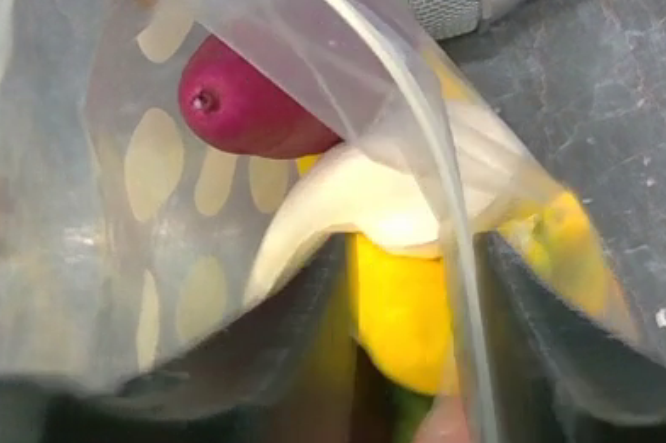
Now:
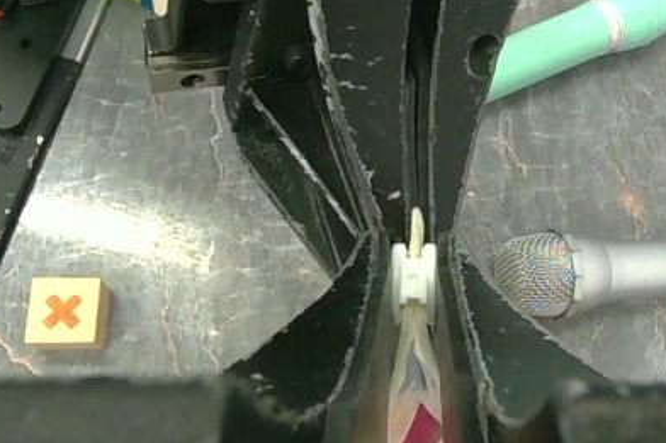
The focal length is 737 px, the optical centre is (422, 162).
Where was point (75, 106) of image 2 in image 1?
out of view
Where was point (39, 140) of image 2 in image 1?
out of view
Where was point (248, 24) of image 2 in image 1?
out of view
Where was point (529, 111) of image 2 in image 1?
out of view
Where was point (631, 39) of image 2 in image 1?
out of view
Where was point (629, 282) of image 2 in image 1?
out of view
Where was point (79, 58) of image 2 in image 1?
out of view
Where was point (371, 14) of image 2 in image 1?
out of view
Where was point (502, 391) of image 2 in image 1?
on the gripper
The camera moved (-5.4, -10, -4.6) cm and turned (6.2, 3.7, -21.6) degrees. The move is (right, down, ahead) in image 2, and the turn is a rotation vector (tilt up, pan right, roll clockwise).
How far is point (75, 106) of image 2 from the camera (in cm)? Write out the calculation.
In image 1: out of view, so can't triangulate
Depth by eye ≈ 39.5 cm
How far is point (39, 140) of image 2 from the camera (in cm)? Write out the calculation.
In image 1: out of view, so can't triangulate
Depth by eye ≈ 38.5 cm
